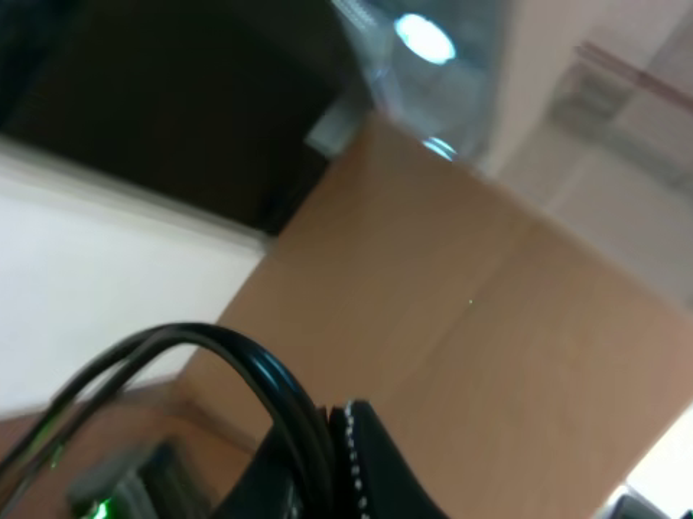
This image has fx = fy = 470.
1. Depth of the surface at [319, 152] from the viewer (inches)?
Looks like 42 inches.
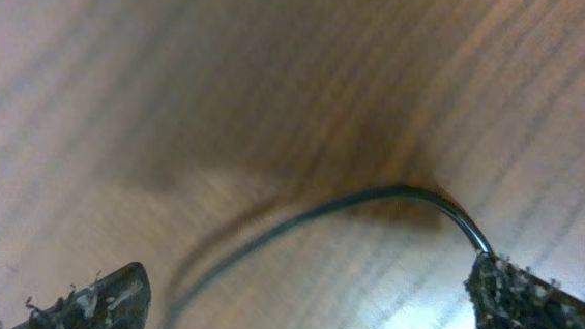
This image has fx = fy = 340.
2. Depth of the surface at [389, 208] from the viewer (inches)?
Looks like 4 inches.
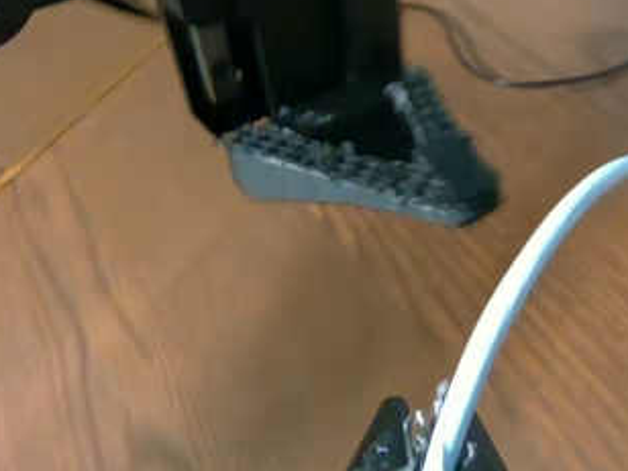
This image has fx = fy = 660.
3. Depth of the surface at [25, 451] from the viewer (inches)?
Looks like 24 inches.
